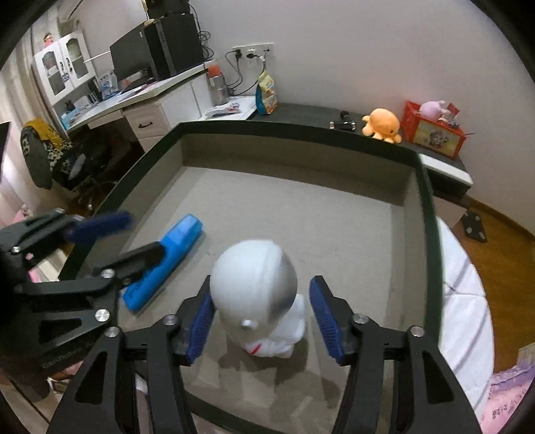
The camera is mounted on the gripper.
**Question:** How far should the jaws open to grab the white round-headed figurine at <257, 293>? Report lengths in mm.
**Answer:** 38

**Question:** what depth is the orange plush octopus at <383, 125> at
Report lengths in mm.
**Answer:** 688

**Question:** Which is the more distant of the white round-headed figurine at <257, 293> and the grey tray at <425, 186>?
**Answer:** grey tray

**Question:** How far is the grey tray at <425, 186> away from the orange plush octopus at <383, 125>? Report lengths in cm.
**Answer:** 79.1

